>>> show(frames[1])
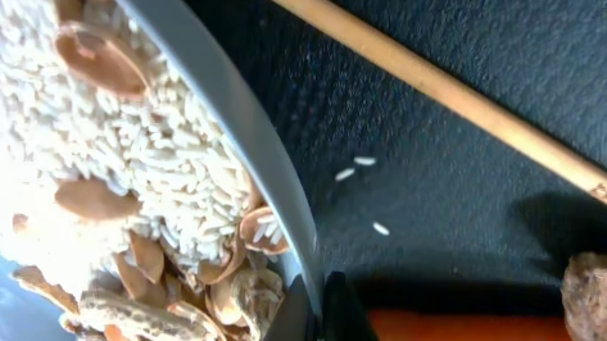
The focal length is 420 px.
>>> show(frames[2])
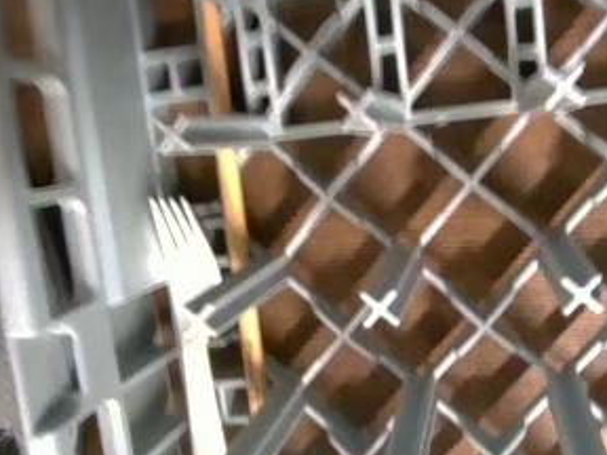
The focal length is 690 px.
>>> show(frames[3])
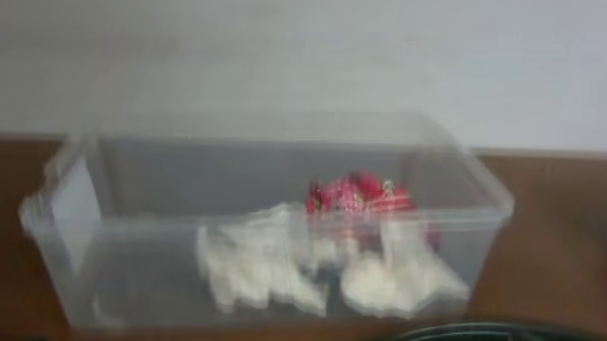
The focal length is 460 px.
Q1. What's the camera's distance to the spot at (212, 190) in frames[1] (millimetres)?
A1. 115 mm

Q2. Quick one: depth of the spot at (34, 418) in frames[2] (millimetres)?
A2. 207 mm

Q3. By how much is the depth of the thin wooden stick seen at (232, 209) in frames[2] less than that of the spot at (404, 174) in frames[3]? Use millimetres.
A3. 201 mm

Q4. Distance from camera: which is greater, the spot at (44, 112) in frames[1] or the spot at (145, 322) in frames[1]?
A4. the spot at (145, 322) in frames[1]

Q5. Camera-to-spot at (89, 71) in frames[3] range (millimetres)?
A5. 556 mm

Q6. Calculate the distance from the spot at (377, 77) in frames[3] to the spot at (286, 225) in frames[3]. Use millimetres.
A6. 344 mm

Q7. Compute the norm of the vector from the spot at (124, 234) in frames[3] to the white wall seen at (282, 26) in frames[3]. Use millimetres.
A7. 349 mm

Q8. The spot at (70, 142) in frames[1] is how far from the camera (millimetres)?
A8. 119 mm

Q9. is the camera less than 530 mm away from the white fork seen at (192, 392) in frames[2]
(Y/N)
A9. Y

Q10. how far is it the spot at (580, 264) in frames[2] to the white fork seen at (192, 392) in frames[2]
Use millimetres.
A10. 157 mm

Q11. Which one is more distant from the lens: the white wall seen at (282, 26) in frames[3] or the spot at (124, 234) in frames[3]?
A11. the white wall seen at (282, 26) in frames[3]

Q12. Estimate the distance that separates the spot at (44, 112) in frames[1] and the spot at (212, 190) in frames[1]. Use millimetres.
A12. 51 mm

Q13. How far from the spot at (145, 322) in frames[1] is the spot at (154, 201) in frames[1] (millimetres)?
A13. 42 mm

